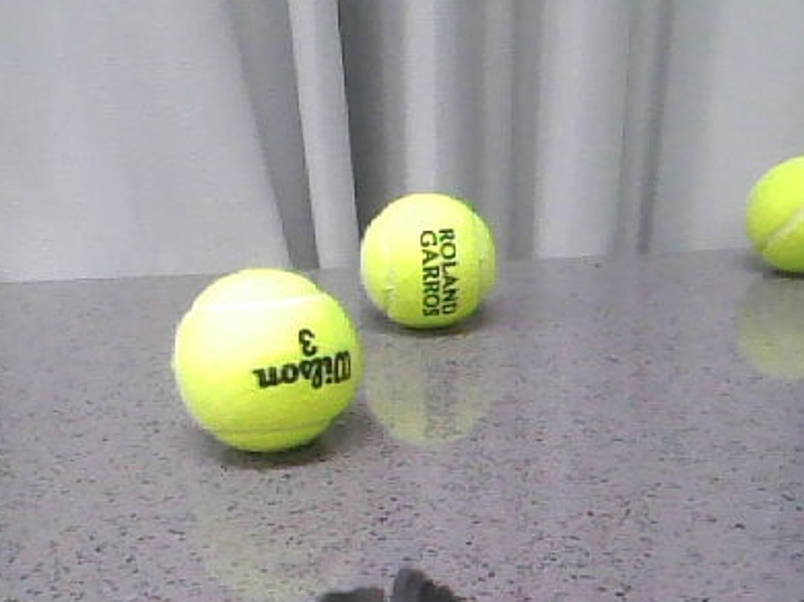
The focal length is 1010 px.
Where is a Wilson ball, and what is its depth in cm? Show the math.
Pixel: (264, 361)
Endpoints: (172, 360), (361, 360)
Apparent size = 361 - 172 = 189 px
True size ≈ 6.8 cm
Distance from the camera = focal length * true size / apparent size = 1010 * 6.8 / 189 = 36.3 cm
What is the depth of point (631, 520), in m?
0.323
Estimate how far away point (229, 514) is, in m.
0.337
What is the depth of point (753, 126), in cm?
62.3
